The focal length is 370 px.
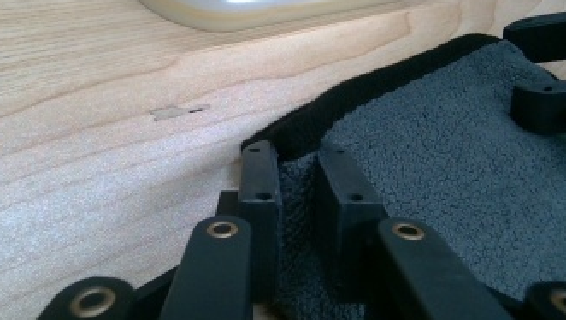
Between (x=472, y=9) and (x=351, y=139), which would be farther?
(x=472, y=9)

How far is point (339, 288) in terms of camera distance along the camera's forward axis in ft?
0.265

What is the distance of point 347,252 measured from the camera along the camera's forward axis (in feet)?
0.258

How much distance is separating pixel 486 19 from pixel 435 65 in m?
0.085

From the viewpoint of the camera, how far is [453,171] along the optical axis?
143 mm

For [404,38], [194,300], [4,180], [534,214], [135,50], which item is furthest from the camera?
[404,38]

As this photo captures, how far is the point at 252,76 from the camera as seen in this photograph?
13.9 cm

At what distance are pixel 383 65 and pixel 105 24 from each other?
0.118m

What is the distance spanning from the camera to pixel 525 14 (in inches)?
10.26

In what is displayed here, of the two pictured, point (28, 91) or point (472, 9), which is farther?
point (472, 9)

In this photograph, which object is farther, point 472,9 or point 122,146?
point 472,9

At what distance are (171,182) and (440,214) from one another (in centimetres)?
8.5

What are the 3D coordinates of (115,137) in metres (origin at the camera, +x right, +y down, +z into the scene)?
(-0.050, -0.007, 0.106)

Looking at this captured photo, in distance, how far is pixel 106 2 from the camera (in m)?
0.130

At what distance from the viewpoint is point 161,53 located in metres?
0.128

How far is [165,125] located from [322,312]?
0.071 metres

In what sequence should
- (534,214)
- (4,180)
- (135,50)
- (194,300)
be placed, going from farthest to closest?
1. (534,214)
2. (135,50)
3. (4,180)
4. (194,300)

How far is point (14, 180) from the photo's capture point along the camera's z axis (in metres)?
0.090

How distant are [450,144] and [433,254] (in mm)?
101

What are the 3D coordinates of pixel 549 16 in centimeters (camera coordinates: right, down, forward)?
(13.2, -7.2, 19.2)

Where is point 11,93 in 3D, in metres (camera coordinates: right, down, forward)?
(-0.078, -0.019, 0.100)

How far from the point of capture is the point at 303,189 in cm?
9.9

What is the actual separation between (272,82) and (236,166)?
41 mm
